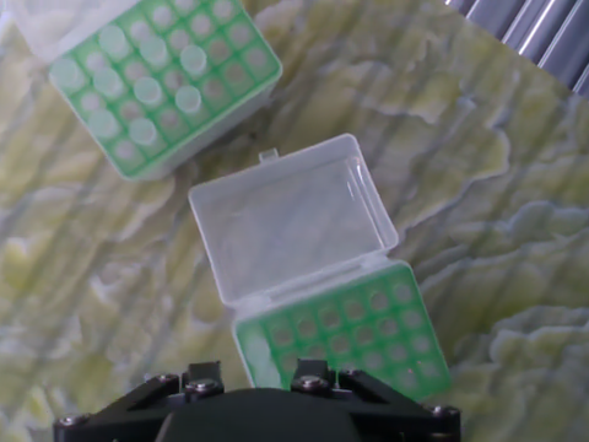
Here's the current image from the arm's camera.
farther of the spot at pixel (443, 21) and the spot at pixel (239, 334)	spot at pixel (443, 21)
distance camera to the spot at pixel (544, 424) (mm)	517
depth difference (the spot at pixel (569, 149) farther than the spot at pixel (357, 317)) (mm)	147
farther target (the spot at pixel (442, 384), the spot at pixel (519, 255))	spot at pixel (519, 255)
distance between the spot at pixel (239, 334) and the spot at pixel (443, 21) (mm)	326
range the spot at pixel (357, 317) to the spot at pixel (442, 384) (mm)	71
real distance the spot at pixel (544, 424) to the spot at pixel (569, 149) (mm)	248
